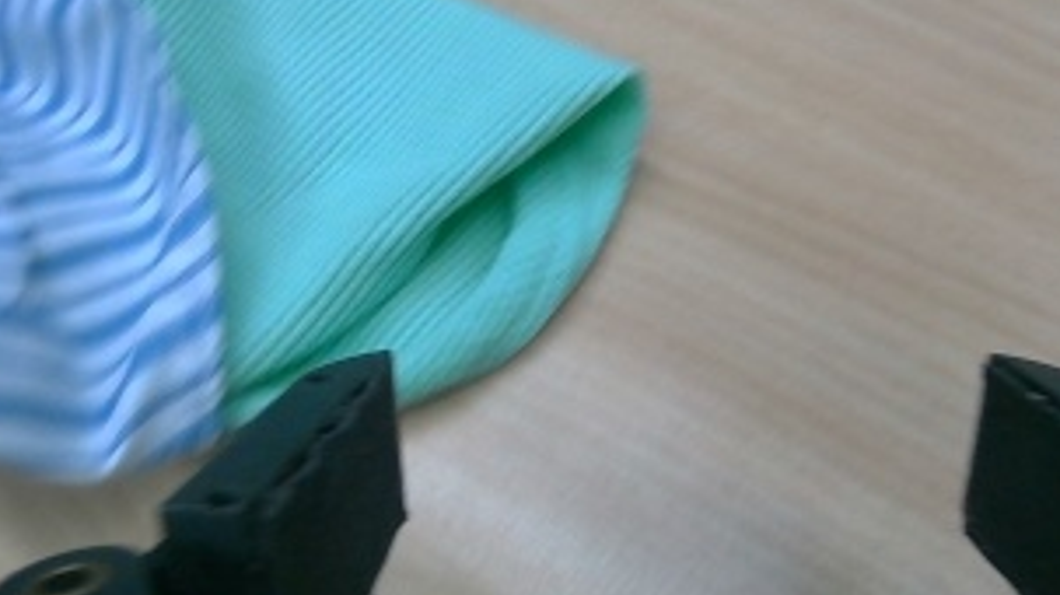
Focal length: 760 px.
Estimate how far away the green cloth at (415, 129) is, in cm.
15.5
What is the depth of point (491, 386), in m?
0.144
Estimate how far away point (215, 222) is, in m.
0.145
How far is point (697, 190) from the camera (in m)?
0.171
